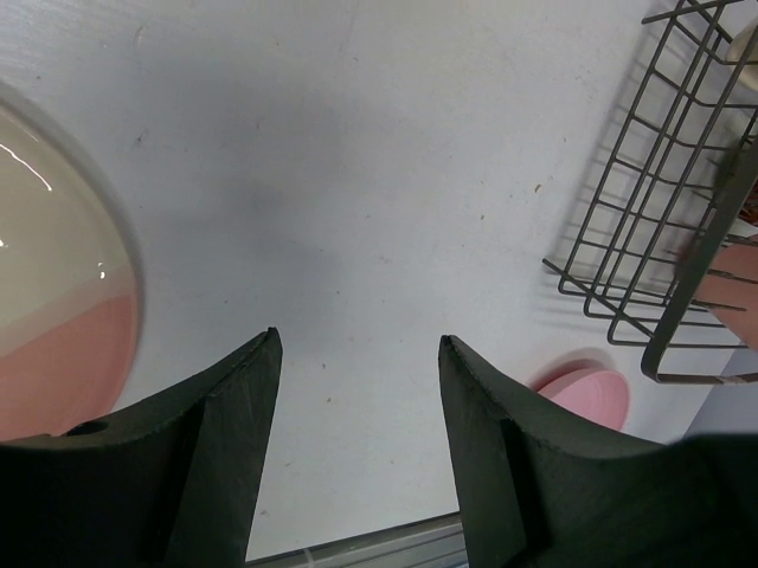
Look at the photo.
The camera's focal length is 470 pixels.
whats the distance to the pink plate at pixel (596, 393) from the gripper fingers Around 16.2 in to the pink plate at pixel (596, 393).
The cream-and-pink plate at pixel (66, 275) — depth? Around 7.7 in.
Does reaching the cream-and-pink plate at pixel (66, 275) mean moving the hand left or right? Left, as far as I can tell.
